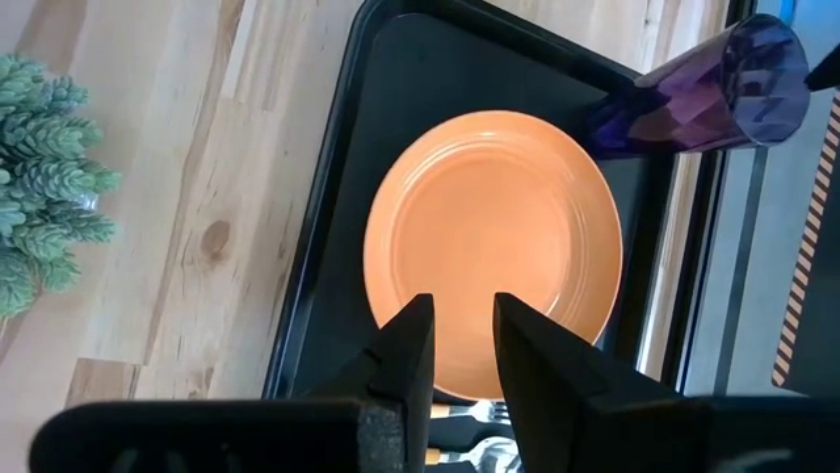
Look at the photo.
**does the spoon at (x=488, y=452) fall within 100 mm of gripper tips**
no

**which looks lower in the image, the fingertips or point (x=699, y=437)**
point (x=699, y=437)

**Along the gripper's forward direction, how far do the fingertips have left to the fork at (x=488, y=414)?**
221 mm

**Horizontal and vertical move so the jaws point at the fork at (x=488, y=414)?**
right by 46 mm and down by 241 mm

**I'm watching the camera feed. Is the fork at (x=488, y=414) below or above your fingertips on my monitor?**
below

